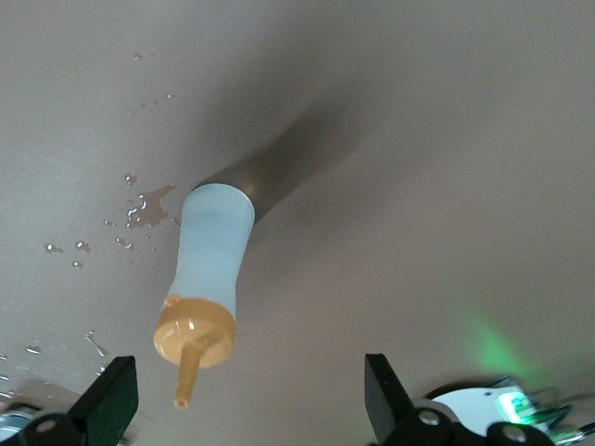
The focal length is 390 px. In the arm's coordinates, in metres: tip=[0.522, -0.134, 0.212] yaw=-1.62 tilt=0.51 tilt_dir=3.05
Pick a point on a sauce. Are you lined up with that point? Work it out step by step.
Sauce: at (211, 267)
Where the gripper would land: (267, 140)
Gap right in the image ~ -0.039 m
Gap up in the image ~ -0.051 m
Image right, in the arm's axes = (cos(yaw), sin(yaw)) = (cos(-1.62), sin(-1.62)) = (-0.049, -0.999)
Image up, in the arm's axes = (-sin(yaw), cos(yaw)) = (0.999, -0.049)
Move = gap right * image right + gap up * image up = -0.039 * (-0.049, -0.999) + (-0.051) * (0.999, -0.049) = (-0.049, 0.041) m
New position = tip + move = (0.522, -0.134) + (-0.049, 0.041) = (0.473, -0.093) m
Length of the move = sqrt((-0.049)**2 + 0.041**2) = 0.064 m
Lined up (within 0.02 m)? 0.064 >= 0.02, so no
